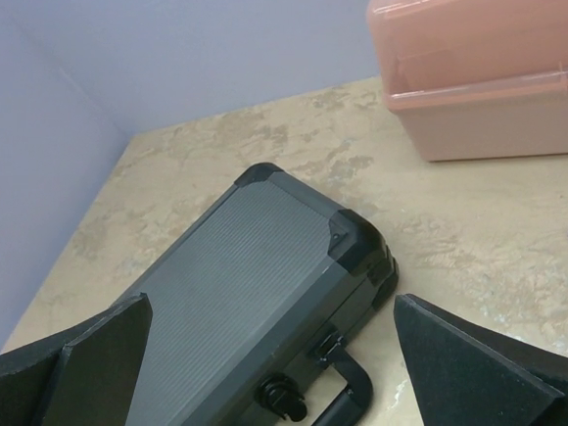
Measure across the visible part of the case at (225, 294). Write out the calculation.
Actual size ≈ 29.6 cm
Opposite edges: (122, 294), (391, 294)
Apparent size = 391 − 122 = 269 px
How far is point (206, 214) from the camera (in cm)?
50.3
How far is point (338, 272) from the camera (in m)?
0.370
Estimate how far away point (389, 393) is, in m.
0.379
